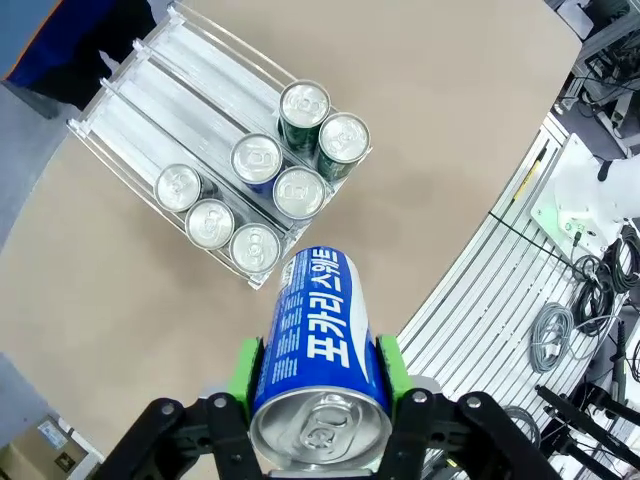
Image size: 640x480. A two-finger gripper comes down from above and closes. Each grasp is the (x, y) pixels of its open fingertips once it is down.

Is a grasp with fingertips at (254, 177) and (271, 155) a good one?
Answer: No

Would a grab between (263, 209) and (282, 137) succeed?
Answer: Yes

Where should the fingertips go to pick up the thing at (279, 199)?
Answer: [[259, 201], [296, 157]]

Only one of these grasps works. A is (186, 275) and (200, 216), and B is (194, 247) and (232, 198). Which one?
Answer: B

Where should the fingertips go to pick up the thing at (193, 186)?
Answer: [[195, 251], [235, 198]]

